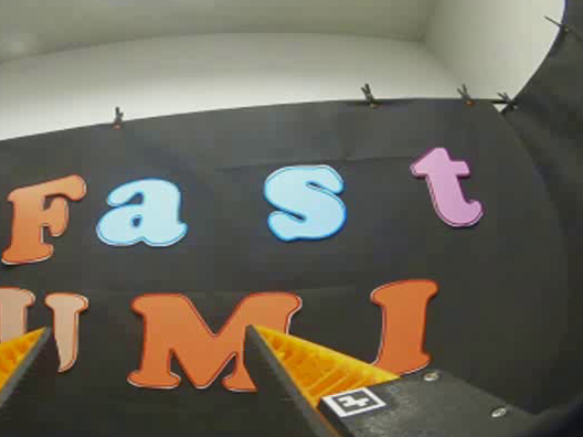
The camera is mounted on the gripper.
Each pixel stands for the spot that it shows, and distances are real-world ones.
distance from point 140,343 to point 92,230 is roughly 33 cm
In camera coordinates, point 140,343 has a depth of 65 cm.
The range from the camera to point 371,358 is 68 cm.
Point 183,169 sits 84 cm from the camera.
The distance of point 372,396 from point 346,299 is about 66 cm.
In the comparison between point 92,230 and point 372,396, the closer to the camera is point 372,396.
The z-distance from the camera to point 60,285 is 68 cm.
